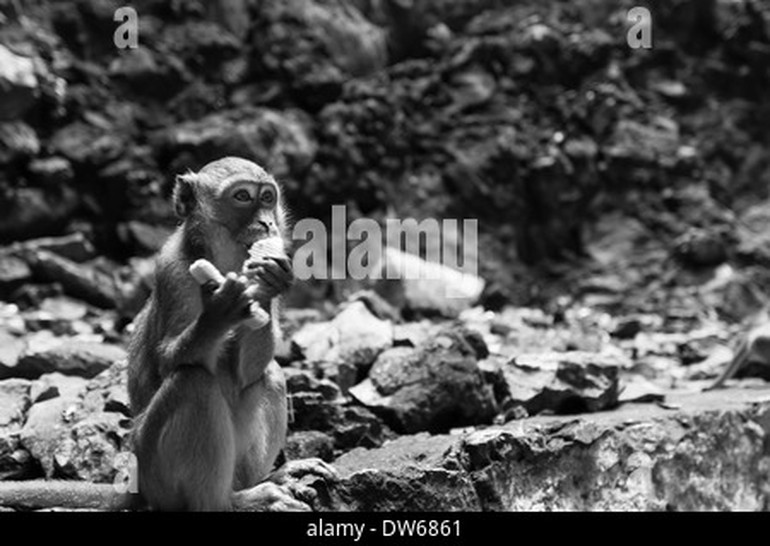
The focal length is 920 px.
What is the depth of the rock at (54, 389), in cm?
491.4
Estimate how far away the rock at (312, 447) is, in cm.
455.9
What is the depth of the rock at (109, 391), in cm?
477.3
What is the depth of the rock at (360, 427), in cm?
487.9
